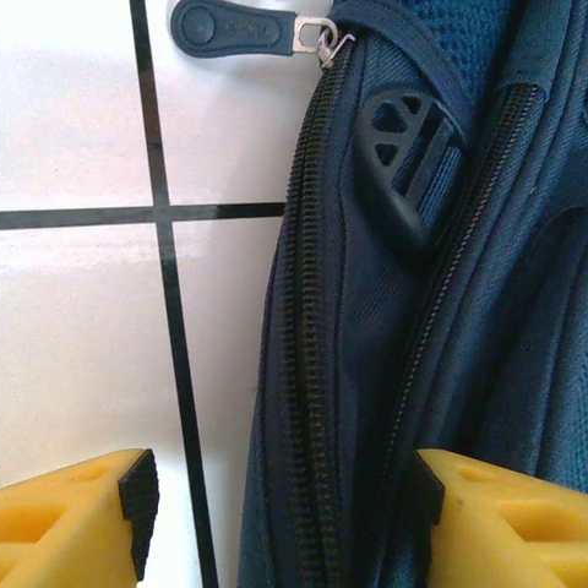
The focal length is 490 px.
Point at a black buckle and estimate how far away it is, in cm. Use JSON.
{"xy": [396, 116], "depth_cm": 11.5}
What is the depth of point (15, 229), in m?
0.102
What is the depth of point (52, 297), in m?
0.105
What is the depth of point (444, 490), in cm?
7.7
